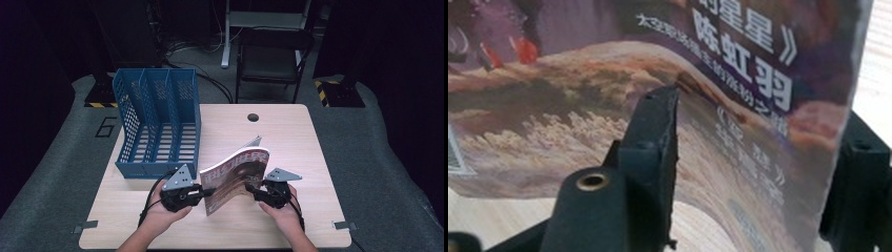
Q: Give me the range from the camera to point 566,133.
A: 5.3 inches
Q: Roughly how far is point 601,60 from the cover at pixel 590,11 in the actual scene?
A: 0.6 inches
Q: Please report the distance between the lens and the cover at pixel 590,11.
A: 3.5 inches
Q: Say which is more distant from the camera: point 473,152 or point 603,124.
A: point 473,152
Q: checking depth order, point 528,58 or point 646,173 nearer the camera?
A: point 646,173
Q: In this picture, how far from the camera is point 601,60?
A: 3.9 inches
